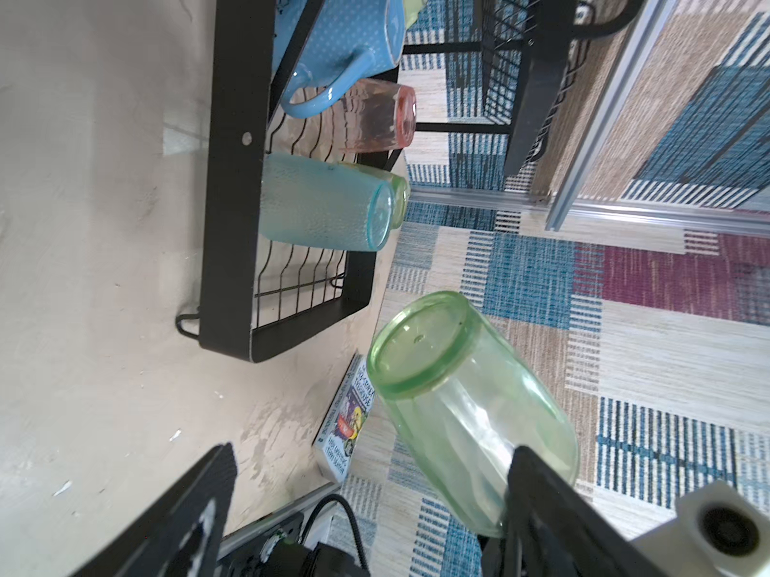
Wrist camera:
what in-plane offset gets the end effector aligned with the blue mug in the wrist cam view
Answer:
Move the gripper 16 millimetres left and 124 millimetres up.
lateral delta fingertips to the cup located at x=327, y=205
Answer:
It's 39 millimetres left.
need to line the fingers up with the rack located at x=279, y=291, which way, left or right?
Answer:
Left, judging by the image.
In the wrist cam, what up/down offset separates the end effector's pointing axis from the cup located at x=327, y=205?
Answer:
19 millimetres up in the tool frame.
Tell me how much farther the gripper must advance to line up with the blue mug.
Answer:
About 234 millimetres.
What depth does the camera see the rack located at x=279, y=291 at?
Answer:
382 millimetres, roughly.
